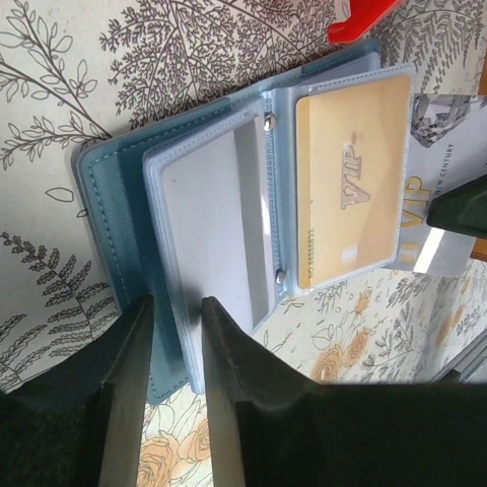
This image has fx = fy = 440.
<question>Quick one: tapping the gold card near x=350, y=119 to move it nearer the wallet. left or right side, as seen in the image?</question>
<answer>Right.</answer>
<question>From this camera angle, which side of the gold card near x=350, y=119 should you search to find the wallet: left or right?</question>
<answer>Left.</answer>
